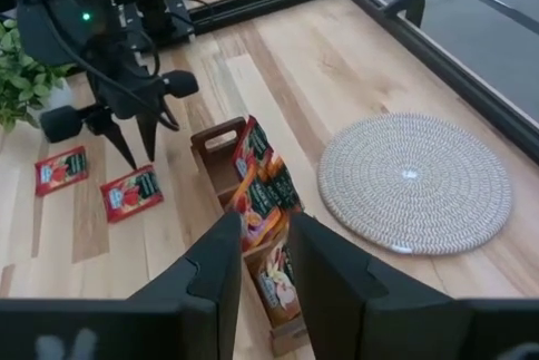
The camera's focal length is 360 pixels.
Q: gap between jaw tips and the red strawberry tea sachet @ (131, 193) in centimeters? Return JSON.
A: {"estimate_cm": 38.8}
